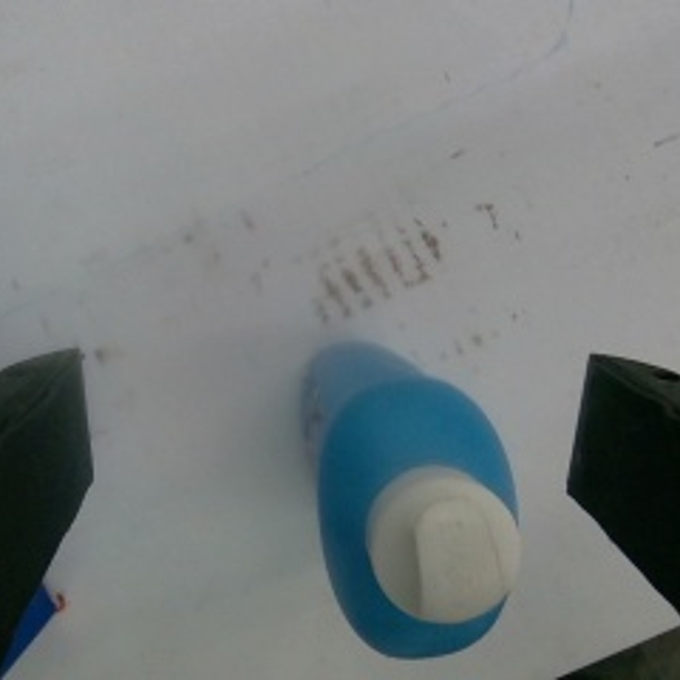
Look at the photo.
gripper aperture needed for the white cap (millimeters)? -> Best guess: 32 mm.
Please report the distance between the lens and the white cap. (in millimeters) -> 125 mm, roughly.
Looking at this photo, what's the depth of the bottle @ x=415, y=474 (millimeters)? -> Its depth is about 140 mm.
